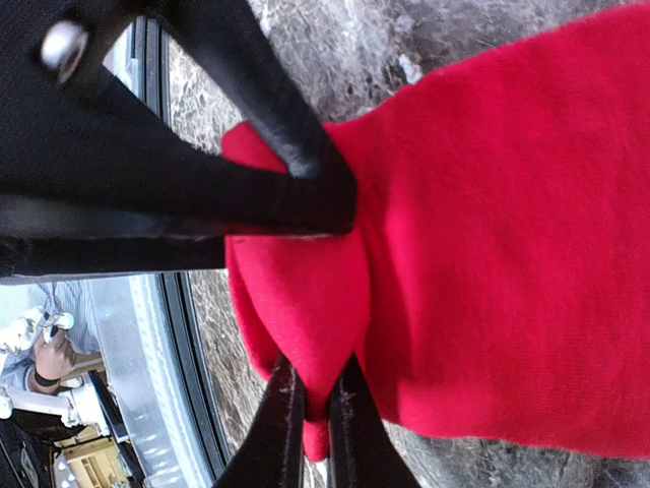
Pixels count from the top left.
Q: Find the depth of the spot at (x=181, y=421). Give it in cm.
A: 22.1
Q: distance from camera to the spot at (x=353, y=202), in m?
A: 0.074
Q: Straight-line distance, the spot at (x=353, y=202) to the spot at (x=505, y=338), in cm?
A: 4.3
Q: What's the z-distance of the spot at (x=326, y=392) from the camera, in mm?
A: 69
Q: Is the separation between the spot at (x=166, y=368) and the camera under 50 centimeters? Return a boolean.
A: True
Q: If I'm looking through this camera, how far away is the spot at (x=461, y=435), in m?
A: 0.068
